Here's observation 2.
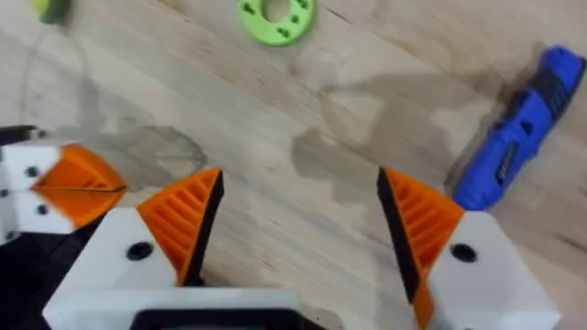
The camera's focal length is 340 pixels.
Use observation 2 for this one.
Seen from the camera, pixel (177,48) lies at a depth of 441 millimeters.
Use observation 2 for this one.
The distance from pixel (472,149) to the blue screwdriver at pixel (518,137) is 56 millimeters.
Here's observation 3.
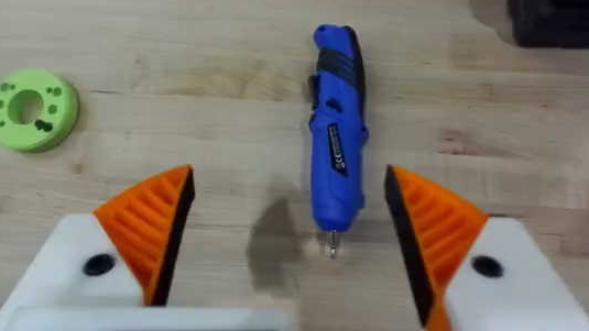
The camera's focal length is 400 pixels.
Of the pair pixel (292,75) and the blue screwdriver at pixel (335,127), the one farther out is pixel (292,75).
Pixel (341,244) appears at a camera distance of 393 millimeters.
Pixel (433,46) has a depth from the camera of 432 millimeters.
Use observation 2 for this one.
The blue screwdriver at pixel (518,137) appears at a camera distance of 363 millimeters.
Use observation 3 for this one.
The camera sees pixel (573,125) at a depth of 412 millimeters.
